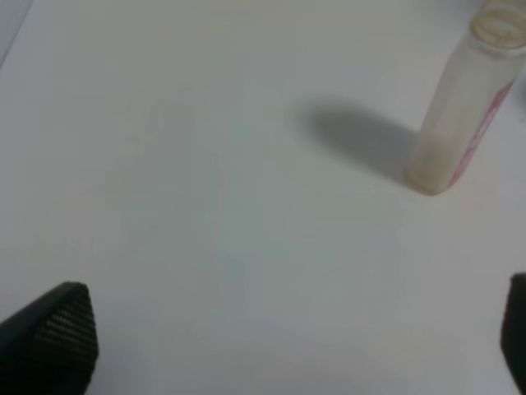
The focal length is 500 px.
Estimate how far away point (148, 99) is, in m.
0.495
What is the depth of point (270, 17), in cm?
58.0
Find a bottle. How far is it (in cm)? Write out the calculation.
Pixel: (463, 107)
Edge pixels: (440, 78), (498, 110)
Size in the image = √((498 - 440)² + (110 - 78)²) = 66 px
Physical size ≈ 5.0 cm
Distance from the camera = focal length · physical size / size in the image = 500 · 5.0 / 66 = 37.9 cm
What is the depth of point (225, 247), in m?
0.393
